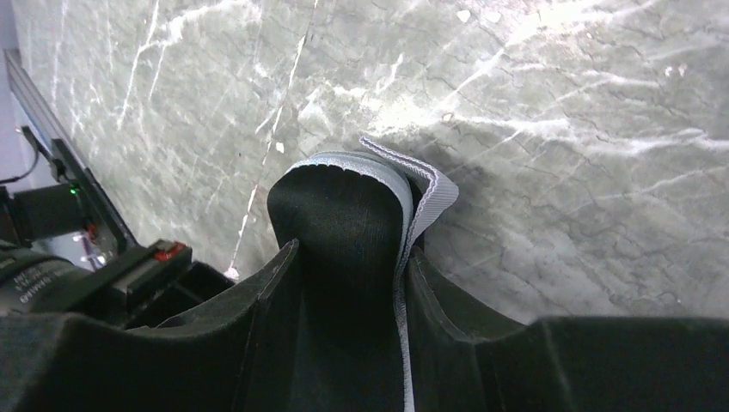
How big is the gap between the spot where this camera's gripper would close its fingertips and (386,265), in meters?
0.020

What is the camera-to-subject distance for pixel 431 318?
74mm

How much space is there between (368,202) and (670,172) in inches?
3.59

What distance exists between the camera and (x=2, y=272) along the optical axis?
0.169 m

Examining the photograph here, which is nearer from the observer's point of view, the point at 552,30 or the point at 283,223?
the point at 552,30

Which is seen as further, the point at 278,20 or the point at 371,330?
the point at 278,20

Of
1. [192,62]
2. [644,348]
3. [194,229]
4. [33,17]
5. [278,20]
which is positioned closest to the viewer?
[644,348]

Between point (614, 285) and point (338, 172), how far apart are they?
103mm

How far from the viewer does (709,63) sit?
94 millimetres

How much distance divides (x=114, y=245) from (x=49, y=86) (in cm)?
23.1

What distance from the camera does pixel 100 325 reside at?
34 mm

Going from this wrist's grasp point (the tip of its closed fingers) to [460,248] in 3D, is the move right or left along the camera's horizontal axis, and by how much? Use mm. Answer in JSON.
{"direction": "right", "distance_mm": 43}

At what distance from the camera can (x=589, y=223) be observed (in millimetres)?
122

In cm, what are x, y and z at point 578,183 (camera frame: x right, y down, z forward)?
(6.8, -0.7, 12.1)

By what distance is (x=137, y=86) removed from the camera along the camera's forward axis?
308 mm

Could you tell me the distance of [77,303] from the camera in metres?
0.159

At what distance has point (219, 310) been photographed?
0.080 metres

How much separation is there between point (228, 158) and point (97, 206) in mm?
305

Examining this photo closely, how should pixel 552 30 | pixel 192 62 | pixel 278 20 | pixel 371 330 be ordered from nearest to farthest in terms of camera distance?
1. pixel 552 30
2. pixel 371 330
3. pixel 278 20
4. pixel 192 62

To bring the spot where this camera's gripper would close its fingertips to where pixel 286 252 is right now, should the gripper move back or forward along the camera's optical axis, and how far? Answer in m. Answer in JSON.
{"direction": "back", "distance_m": 0.025}

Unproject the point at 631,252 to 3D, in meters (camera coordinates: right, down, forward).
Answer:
(0.082, 0.015, 0.116)

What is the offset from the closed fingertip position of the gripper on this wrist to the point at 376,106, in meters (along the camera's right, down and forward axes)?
(0.008, -0.061, 0.014)

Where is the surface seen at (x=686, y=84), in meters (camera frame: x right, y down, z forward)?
(0.084, -0.032, 0.098)

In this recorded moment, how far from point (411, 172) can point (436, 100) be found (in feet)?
0.097

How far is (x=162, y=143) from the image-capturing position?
30.8cm

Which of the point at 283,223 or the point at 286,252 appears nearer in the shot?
the point at 286,252
